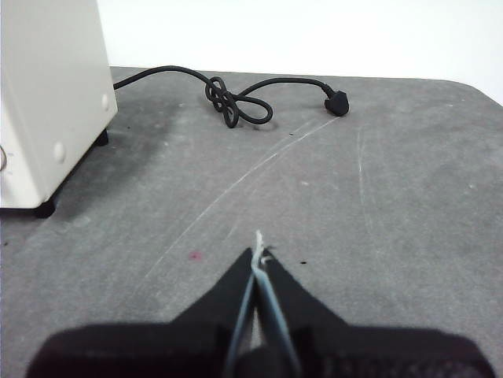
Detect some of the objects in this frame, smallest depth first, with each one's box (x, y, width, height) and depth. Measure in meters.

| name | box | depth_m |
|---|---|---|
| white metal box | [0, 0, 117, 208] | 0.304 |
| black power cord | [113, 65, 236, 63] | 0.515 |

